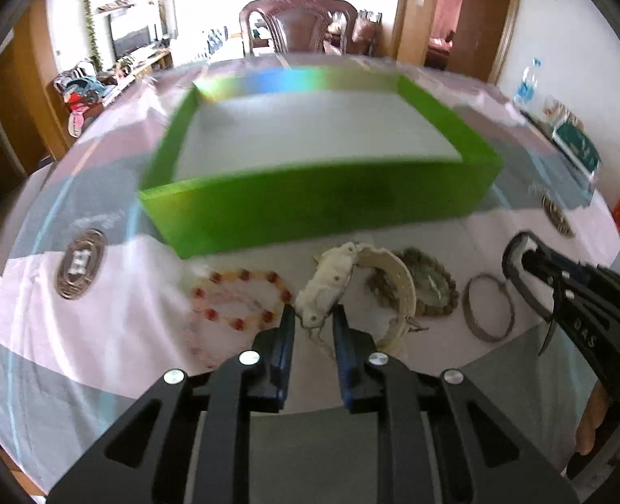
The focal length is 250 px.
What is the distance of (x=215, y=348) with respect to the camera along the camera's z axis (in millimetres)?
141

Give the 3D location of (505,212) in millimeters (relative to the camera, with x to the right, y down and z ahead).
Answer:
(228, -45, 222)

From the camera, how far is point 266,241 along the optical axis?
17.5cm

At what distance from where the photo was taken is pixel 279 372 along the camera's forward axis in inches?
2.98

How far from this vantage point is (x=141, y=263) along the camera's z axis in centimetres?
17.0

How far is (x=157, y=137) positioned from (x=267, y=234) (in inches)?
10.28

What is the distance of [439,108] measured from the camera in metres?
0.215

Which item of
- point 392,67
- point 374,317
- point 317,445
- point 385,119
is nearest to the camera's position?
point 317,445

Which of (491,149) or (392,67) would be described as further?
(392,67)

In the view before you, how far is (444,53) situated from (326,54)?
4593 millimetres

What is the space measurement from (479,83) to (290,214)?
92.4 cm

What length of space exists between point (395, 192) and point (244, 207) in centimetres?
9.7

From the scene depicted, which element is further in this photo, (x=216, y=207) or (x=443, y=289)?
(x=443, y=289)

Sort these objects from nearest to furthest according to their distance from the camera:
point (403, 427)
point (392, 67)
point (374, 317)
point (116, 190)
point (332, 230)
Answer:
1. point (403, 427)
2. point (374, 317)
3. point (332, 230)
4. point (116, 190)
5. point (392, 67)

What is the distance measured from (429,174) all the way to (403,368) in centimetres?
12.6

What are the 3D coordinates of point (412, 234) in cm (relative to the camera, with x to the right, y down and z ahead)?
(8.6, -1.5, 19.7)

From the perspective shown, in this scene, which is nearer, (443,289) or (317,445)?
(317,445)

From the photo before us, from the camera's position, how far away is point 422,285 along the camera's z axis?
160 millimetres

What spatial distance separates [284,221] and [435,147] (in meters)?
0.210

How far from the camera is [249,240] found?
17.0cm

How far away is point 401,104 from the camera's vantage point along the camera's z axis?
28.3cm

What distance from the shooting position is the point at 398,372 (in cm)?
7.0

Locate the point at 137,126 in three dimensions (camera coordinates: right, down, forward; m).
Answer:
(-0.295, -0.212, 0.307)
